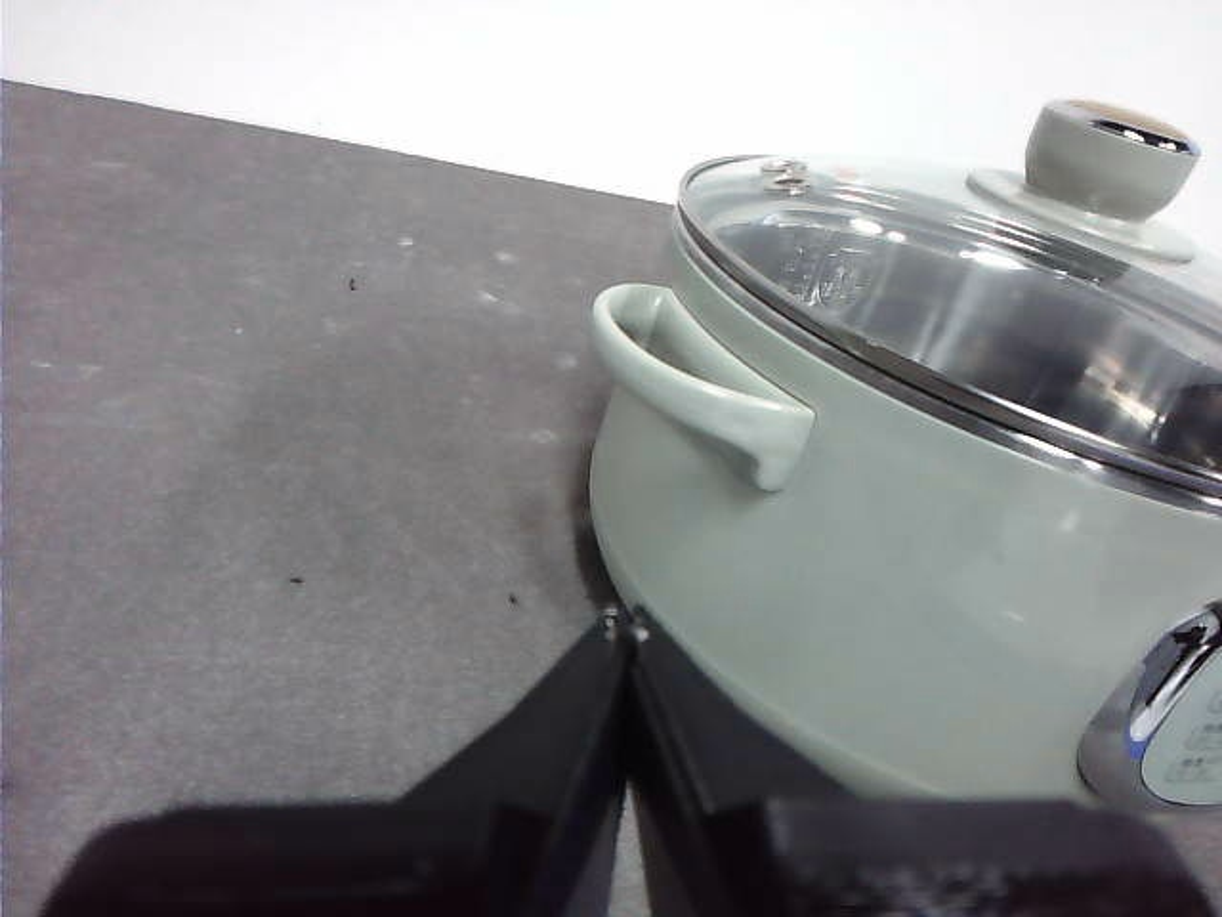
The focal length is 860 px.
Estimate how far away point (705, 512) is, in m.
0.247
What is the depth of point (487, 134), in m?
0.742
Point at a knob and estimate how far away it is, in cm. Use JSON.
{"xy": [1110, 161], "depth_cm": 24.9}
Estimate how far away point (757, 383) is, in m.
0.220
